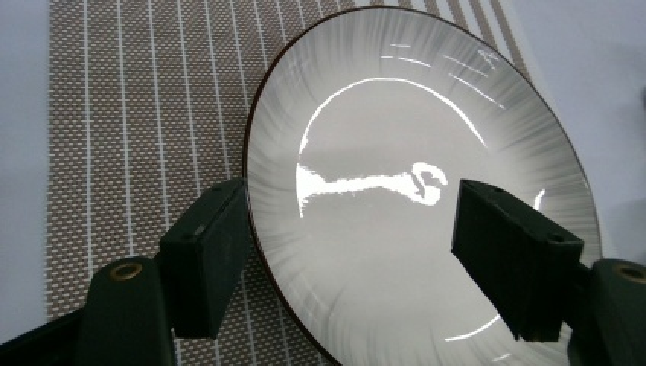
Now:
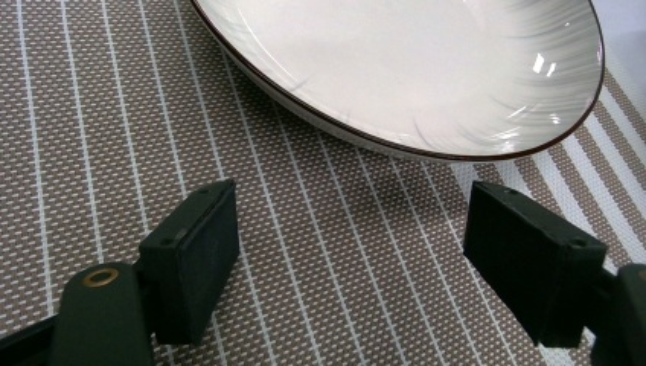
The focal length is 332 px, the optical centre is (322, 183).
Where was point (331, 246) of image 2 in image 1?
out of view
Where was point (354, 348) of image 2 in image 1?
out of view
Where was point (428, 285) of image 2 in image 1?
out of view
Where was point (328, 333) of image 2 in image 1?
out of view
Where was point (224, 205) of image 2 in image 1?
on the gripper
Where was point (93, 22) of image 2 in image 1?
[154, 212]
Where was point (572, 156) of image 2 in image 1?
hidden
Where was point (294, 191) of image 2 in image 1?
out of view
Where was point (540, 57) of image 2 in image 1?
hidden
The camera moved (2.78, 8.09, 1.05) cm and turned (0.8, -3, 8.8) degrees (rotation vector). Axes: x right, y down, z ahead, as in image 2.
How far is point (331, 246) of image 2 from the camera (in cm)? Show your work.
In image 1: out of view, so can't triangulate
Depth ≈ 11.1 cm
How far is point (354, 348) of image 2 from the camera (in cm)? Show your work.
In image 1: out of view, so can't triangulate
Depth ≈ 10.1 cm
